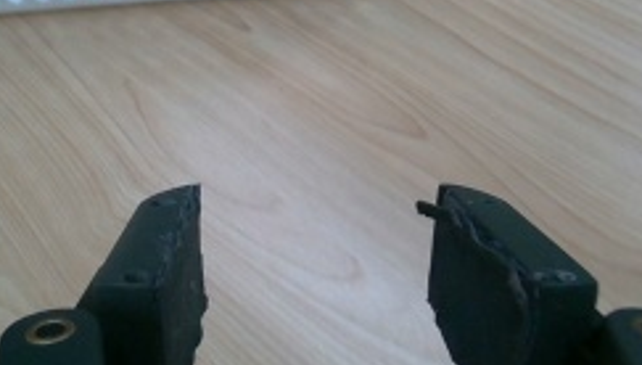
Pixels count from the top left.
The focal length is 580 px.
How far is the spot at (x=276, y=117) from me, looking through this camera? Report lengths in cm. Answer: 24.8
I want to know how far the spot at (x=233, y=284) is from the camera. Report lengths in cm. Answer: 21.3
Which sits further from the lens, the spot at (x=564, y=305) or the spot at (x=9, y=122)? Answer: spot at (x=9, y=122)
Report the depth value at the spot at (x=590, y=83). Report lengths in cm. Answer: 24.6
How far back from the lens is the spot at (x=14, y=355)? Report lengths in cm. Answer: 6.0
